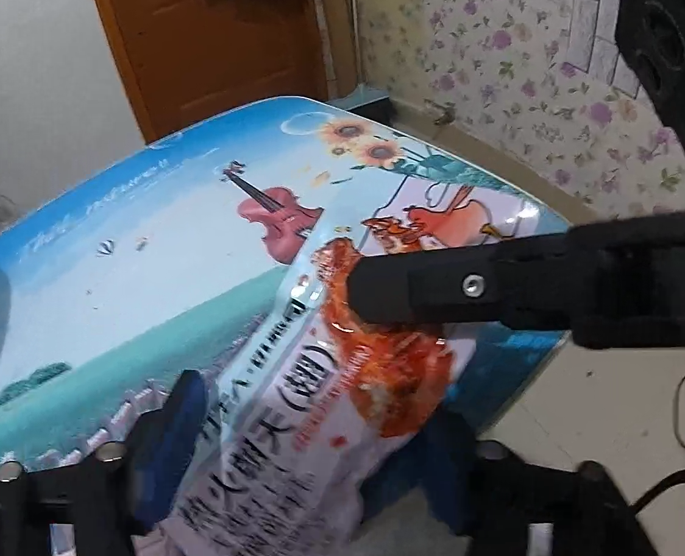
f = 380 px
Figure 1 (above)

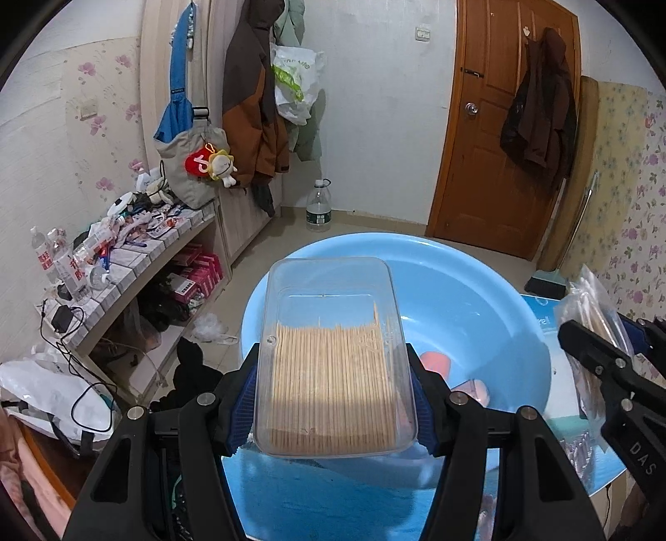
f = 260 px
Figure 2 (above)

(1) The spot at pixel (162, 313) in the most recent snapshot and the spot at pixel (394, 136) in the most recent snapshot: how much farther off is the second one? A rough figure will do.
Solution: The offset in depth of the spot at pixel (394, 136) in the most recent snapshot relative to the spot at pixel (162, 313) in the most recent snapshot is 462mm.
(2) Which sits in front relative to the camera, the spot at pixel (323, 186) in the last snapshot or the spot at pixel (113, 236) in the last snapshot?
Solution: Looking at the spot at pixel (323, 186) in the last snapshot and the spot at pixel (113, 236) in the last snapshot, the camera sits closer to the spot at pixel (113, 236) in the last snapshot.
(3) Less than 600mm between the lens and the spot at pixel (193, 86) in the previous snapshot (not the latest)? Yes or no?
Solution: No
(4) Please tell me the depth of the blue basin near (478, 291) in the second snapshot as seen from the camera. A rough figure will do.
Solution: The blue basin near (478, 291) in the second snapshot lies at roughly 246mm from the camera.
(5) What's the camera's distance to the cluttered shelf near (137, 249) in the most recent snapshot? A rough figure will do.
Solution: From the lens, the cluttered shelf near (137, 249) in the most recent snapshot is about 646mm away.
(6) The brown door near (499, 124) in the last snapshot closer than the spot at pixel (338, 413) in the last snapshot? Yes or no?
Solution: No
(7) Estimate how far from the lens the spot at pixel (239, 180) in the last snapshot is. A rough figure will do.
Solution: The spot at pixel (239, 180) in the last snapshot is at a depth of 897mm.
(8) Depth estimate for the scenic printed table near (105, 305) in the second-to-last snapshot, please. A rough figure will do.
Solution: The scenic printed table near (105, 305) in the second-to-last snapshot has a depth from the camera of 174mm.
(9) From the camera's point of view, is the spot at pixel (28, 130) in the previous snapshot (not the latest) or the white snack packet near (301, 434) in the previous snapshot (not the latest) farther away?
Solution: When the white snack packet near (301, 434) in the previous snapshot (not the latest) and the spot at pixel (28, 130) in the previous snapshot (not the latest) are compared by camera distance, the farther is the spot at pixel (28, 130) in the previous snapshot (not the latest).
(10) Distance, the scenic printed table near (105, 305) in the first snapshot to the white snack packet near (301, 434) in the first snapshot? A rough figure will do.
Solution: Taking depth into account, the scenic printed table near (105, 305) in the first snapshot and the white snack packet near (301, 434) in the first snapshot are 140mm apart.
